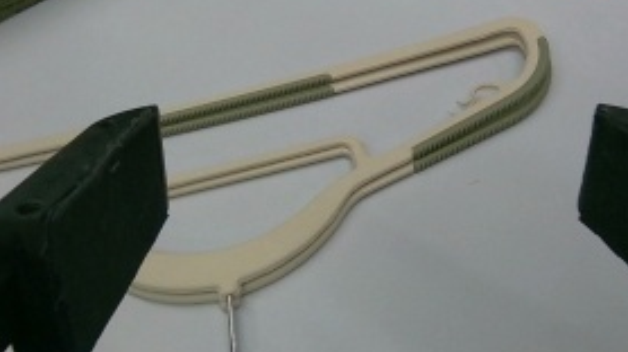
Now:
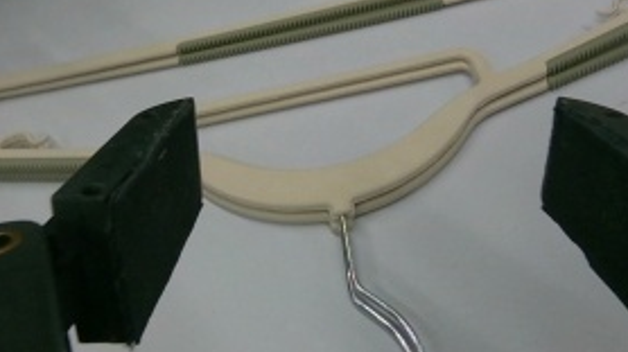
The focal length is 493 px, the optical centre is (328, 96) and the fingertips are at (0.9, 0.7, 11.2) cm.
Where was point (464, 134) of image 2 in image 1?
[340, 215]
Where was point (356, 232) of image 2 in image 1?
[242, 310]
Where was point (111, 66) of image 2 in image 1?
[27, 154]
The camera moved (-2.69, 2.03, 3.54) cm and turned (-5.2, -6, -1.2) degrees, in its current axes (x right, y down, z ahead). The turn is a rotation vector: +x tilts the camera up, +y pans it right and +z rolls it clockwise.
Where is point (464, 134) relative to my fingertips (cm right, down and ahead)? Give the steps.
Same point in image 1: (340, 215)
Lens distortion: small
Corrected for the turn = (340, 215) rotated by (5.2, 6, 1.2) degrees = (389, 170)
Parallax in x = 389 - 464 = -75 px
Pixels from centre = 389 - 328 = 61 px
Depth = (focal length * move right - pixels from centre * move ahead) / parallax = (493 * (-2.69) - 61 * 3.54) / (-75) = (-1326.17 - 215.94) / (-75) = -1542.11 / (-75) = 20.6 cm
Right of the camera = (x - centre x) * depth / focal length = (464 - 328) * 20.6 / 493 = 5.7 cm
Down from the camera = (y - centre y) * depth / focal length = (134 - 96) * 20.6 / 493 = 1.6 cm
Offset = (right, down, depth) - fingertips = (5.7, 1.6, 20.6) - (0.9, 0.7, 11.2) = (4.8, 0.9, 9.4) cm
If I closed now, would that point be between the fingertips? no
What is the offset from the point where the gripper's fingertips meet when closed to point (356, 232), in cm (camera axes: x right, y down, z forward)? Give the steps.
Same point in image 1: (242, 310)
Lens distortion: small
Corrected for the turn = (242, 310) rotated by (5.2, 6, 1.2) degrees = (293, 255)
Parallax in x = 293 - 356 = -63 px
Pixels from centre = 293 - 328 = -35 px
Depth = (focal length * move right - pixels from centre * move ahead) / parallax = (493 * (-2.69) - (-35) * 3.54) / (-63) = (-1326.17 - (-123.9)) / (-63) = -1202.27 / (-63) = 19.1 cm
Right of the camera = (x - centre x) * depth / focal length = (356 - 328) * 19.1 / 493 = 1.1 cm
Down from the camera = (y - centre y) * depth / focal length = (232 - 96) * 19.1 / 493 = 5.3 cm
Offset = (right, down, depth) - fingertips = (1.1, 5.3, 19.1) - (0.9, 0.7, 11.2) = (0.2, 4.6, 7.9) cm
If I closed now, would that point be between the fingertips? no
